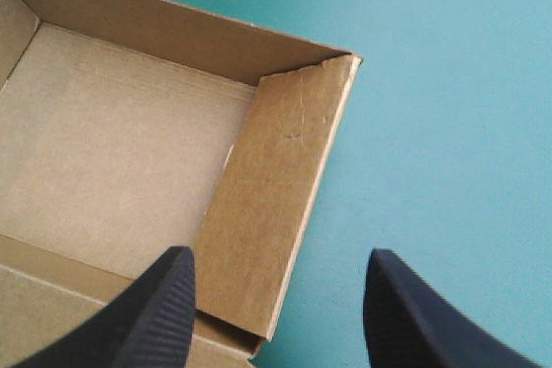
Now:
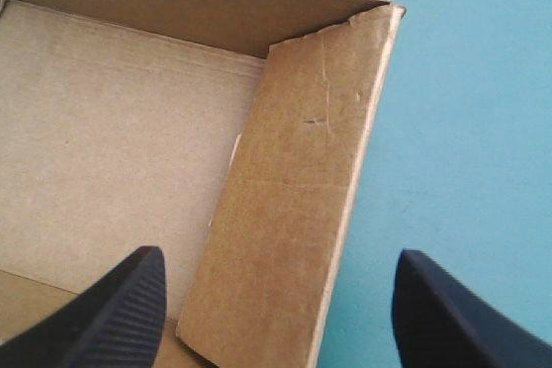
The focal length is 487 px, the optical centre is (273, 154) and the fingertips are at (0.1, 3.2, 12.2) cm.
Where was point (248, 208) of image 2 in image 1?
[237, 200]
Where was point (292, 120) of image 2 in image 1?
[275, 135]
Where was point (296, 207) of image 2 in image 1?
[274, 197]
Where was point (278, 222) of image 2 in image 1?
[260, 209]
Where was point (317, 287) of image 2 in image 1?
[286, 252]
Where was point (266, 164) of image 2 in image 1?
[253, 167]
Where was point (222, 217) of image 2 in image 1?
[215, 207]
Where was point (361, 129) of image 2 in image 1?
[325, 143]
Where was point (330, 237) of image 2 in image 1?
[298, 218]
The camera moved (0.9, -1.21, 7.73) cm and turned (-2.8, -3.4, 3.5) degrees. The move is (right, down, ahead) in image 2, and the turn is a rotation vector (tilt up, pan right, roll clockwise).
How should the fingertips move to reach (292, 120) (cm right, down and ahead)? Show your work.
Match in image 1: (275, 135)
Lens distortion: small, but the point shifts too little to triangulate reliably
Depth by eye ~ 25.6 cm
Right of the camera = (x - centre x) * depth / focal length = (292 - 273) * 25.6 / 487 = 1.0 cm
Down from the camera = (y - centre y) * depth / focal length = (120 - 154) * 25.6 / 487 = -1.8 cm
From the fingertips = (right, down, depth) - fingertips = (1.0, -1.8, 25.6) - (0.1, 3.2, 12.2) = (0.9, -5.0, 13.4) cm
Between the fingers? no
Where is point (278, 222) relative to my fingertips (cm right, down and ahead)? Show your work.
Match in image 1: (260, 209)
Lens distortion: small
With the camera's turn undone = (260, 209) rotated by (2.8, 3.4, -3.5) degrees = (292, 185)
Shift in y = 185 - 222 = -37 px
Pixels from centre = 185 - 154 = 31 px
Depth = (focal length * move down - pixels from centre * move ahead) / shift = (487 * (-1.21) - 31 * 7.73) / (-37) = (-589.27 - 239.63) / (-37) = -828.9 / (-37) = 22.4 cm
Right of the camera = (x - centre x) * depth / focal length = (278 - 273) * 22.4 / 487 = 0.2 cm
Down from the camera = (y - centre y) * depth / focal length = (222 - 154) * 22.4 / 487 = 3.1 cm
From the fingertips = (right, down, depth) - fingertips = (0.2, 3.1, 22.4) - (0.1, 3.2, 12.2) = (0.1, -0.1, 10.2) cm
Between the fingers? no
